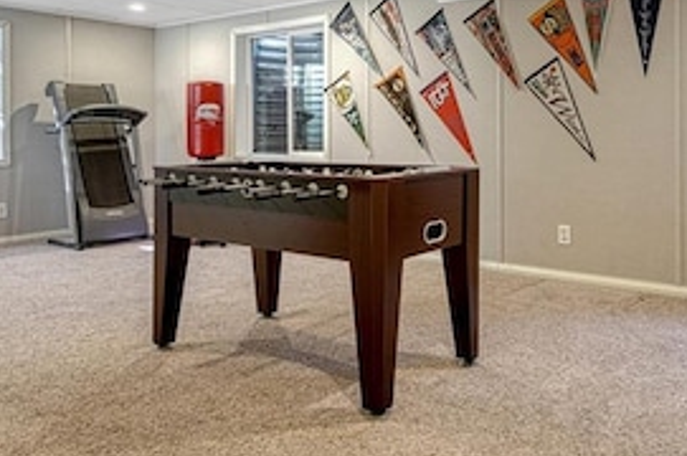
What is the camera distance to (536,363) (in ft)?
10.2

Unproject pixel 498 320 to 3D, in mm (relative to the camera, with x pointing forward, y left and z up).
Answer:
(3806, -876, -492)

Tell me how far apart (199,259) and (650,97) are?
12.0ft

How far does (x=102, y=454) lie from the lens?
2.42m

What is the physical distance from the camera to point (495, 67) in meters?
4.89

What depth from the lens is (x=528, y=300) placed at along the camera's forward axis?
421cm

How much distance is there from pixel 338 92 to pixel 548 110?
205cm

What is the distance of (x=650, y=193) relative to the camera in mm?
4239

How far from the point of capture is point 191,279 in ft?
16.4

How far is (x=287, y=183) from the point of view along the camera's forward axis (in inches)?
112

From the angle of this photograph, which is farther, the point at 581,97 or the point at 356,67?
the point at 356,67

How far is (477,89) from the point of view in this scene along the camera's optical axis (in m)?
5.02

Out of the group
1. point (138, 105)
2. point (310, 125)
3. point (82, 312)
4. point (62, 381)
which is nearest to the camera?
point (62, 381)

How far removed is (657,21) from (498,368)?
2.52m

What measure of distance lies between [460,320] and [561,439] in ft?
2.68

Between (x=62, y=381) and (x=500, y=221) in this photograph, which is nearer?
(x=62, y=381)

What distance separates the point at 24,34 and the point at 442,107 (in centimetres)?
420

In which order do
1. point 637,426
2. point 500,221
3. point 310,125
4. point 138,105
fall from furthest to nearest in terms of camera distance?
point 138,105 > point 310,125 > point 500,221 > point 637,426

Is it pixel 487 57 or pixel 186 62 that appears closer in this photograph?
pixel 487 57

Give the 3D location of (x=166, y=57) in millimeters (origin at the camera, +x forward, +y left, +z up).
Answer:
(7638, 1923, 1935)

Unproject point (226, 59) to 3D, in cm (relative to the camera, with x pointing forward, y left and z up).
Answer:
(706, 117, 178)

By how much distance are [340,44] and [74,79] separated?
9.70 feet

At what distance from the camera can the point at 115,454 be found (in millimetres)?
2413
